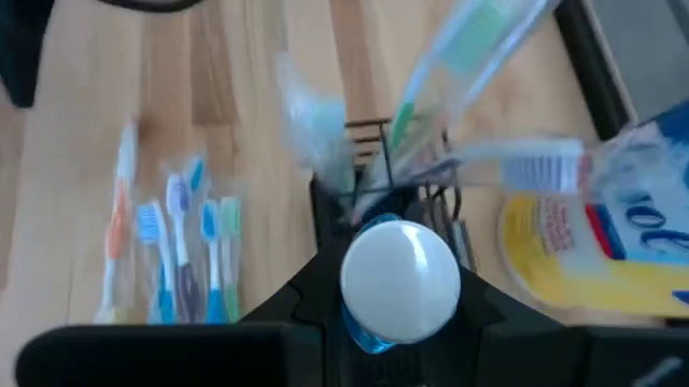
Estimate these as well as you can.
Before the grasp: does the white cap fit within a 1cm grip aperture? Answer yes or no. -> No.
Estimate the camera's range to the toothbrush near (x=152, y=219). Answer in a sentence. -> Judging by eye, the toothbrush near (x=152, y=219) is 24.5cm from the camera.
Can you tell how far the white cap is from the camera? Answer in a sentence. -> Along the camera's viewing axis, the white cap is 6.5cm out.
